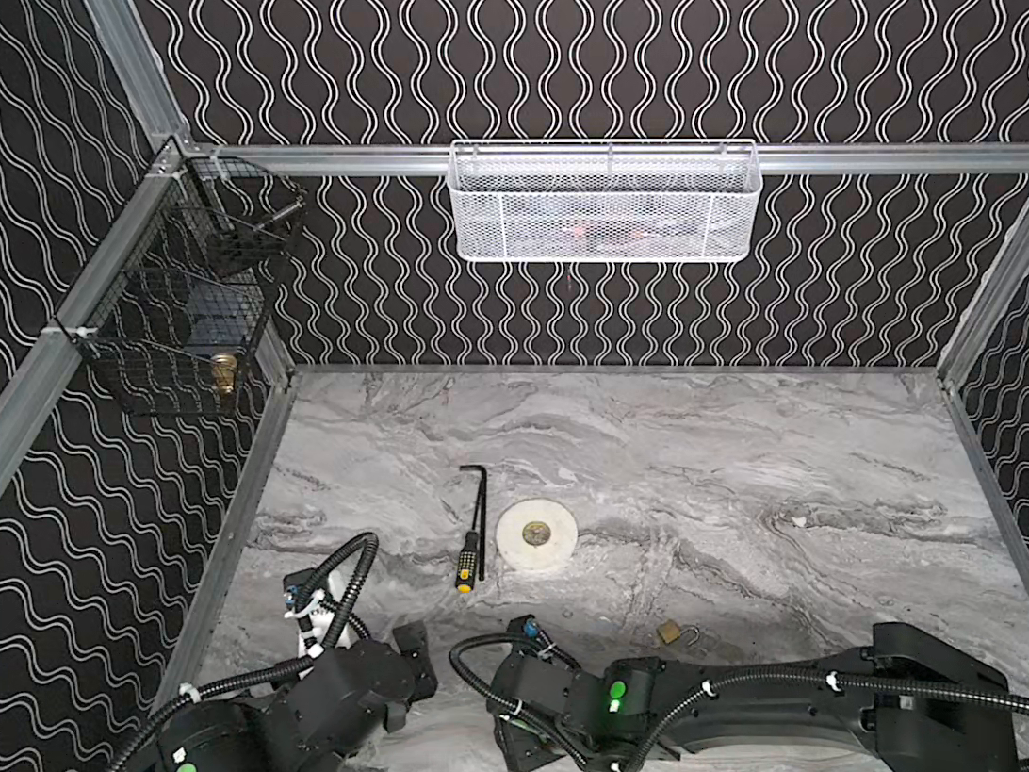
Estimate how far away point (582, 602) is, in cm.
95.3
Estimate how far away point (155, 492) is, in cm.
90.8
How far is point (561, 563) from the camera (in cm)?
98.1
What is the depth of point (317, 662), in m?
0.494
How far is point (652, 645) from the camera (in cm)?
91.1
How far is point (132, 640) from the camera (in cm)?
86.6
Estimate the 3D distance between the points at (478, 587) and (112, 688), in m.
0.442
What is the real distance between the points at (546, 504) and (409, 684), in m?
0.534
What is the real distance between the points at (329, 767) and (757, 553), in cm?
66.4
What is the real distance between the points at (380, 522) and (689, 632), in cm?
46.8
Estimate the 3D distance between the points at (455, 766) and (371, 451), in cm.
50.5
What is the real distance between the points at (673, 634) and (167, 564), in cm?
67.6
